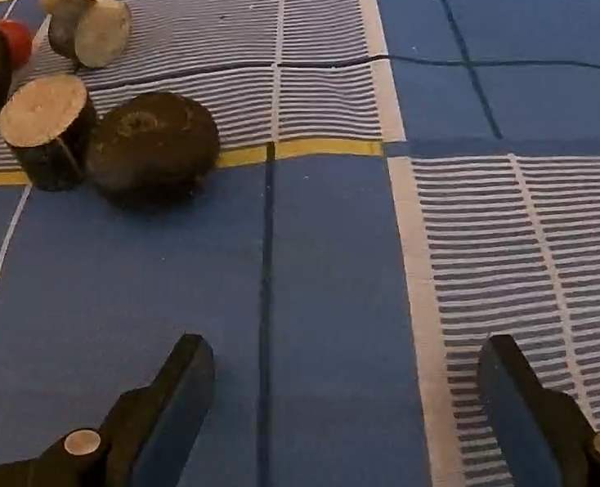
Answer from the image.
Which object lies further away from the lens, the spot at x=229, y=162 or the spot at x=530, y=338? the spot at x=229, y=162
Could you estimate how far the spot at x=423, y=4 is from the camera? A rough figure will do. Write numbers in words. twenty centimetres
If you measured from the camera, how much farther would the spot at x=313, y=69 be than the spot at x=103, y=344? A rough figure will do. Write numbers in words. five centimetres
How far away from the viewer does the spot at x=552, y=52 sit? A rough figure will do. Write numbers in words. eighteen centimetres
